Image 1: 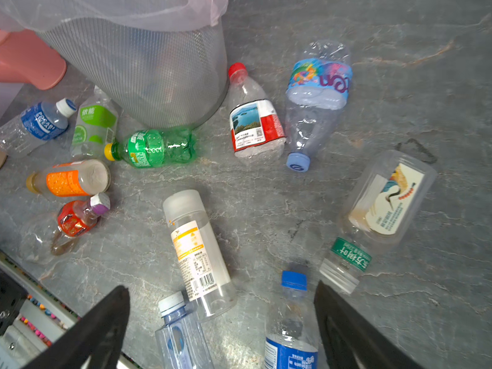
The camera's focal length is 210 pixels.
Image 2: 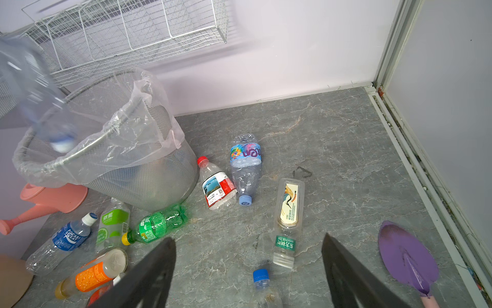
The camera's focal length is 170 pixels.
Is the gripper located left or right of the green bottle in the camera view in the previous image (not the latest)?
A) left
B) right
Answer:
B
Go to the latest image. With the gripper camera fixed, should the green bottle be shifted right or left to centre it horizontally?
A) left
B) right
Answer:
B
